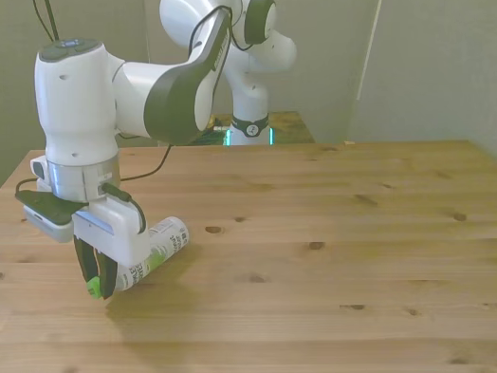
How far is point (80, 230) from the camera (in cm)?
50.4
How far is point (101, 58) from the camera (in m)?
0.415
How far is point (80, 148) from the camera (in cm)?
42.8
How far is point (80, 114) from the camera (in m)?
0.408
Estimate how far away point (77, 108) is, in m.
0.405
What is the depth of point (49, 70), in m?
0.395
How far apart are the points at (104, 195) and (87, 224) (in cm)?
5.3
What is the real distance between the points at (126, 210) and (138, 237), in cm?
3.9
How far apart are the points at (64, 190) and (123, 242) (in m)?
0.095
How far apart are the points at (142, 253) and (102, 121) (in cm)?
16.9
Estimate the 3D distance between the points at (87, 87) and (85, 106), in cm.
2.1
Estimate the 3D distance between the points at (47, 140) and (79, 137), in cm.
4.8
